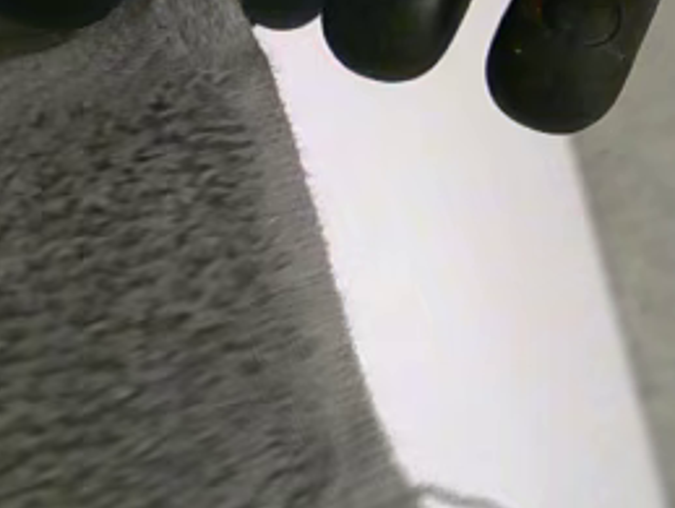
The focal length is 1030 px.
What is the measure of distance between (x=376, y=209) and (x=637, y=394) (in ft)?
1.061

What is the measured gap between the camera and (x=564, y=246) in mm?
588

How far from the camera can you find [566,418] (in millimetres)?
543

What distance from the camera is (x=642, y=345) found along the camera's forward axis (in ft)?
2.146

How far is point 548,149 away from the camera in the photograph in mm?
599

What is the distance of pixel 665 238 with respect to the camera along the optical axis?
24.77 inches

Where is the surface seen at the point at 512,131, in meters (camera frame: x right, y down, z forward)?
(0.092, -0.065, 0.550)

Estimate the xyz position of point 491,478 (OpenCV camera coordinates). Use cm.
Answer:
(6.3, 9.2, 45.2)

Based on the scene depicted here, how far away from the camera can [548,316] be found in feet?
1.789

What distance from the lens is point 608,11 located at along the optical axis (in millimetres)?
113

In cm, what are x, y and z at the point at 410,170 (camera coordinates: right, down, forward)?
(3.0, -3.5, 43.0)

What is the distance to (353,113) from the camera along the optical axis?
395mm

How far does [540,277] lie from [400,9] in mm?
436

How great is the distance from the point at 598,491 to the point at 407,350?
217 millimetres

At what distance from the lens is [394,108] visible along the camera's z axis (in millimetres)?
428
